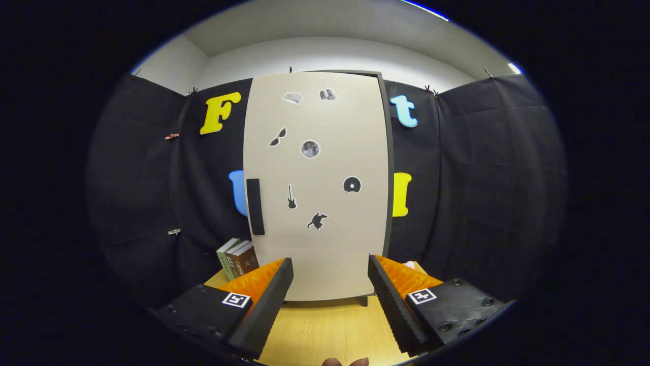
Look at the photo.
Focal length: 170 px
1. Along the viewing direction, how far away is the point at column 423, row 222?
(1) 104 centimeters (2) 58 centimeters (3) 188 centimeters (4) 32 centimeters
(1)
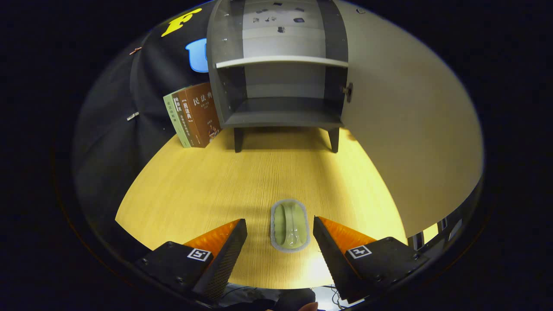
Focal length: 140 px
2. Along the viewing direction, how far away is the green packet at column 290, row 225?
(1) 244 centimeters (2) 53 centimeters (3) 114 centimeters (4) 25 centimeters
(4)
